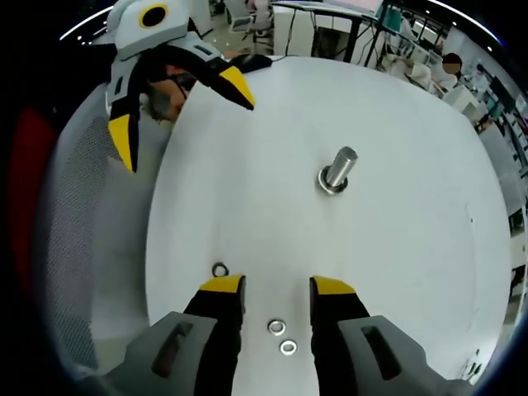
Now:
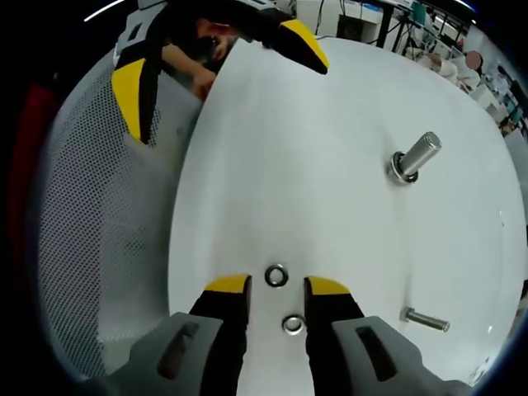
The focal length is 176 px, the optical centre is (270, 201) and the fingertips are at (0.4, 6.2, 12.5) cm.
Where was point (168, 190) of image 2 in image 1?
[146, 206]
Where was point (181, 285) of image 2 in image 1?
[160, 289]
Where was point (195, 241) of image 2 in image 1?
[169, 251]
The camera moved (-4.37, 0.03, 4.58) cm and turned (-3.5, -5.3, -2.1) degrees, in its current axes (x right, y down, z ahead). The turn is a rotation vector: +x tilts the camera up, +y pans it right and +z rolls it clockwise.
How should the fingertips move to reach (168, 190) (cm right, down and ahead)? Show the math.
Match in image 1: (146, 206)
Lens distortion: too large to triangulate
Depth by eye ≈ 17.9 cm
Right of the camera ≈ -11.7 cm
Down from the camera ≈ -1.3 cm
Offset = (right, down, depth) - fingertips = (-11.7, -1.3, 17.9) - (0.4, 6.2, 12.5) = (-12.1, -7.5, 5.4) cm
Would the fingertips close on that exact spot? no
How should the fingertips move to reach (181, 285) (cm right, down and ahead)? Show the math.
Match in image 1: (160, 289)
Lens distortion: too large to triangulate
Depth by eye ≈ 13.7 cm
Right of the camera ≈ -8.4 cm
Down from the camera ≈ 7.9 cm
Offset = (right, down, depth) - fingertips = (-8.4, 7.9, 13.7) - (0.4, 6.2, 12.5) = (-8.8, 1.7, 1.2) cm
Would the fingertips close on that exact spot? no
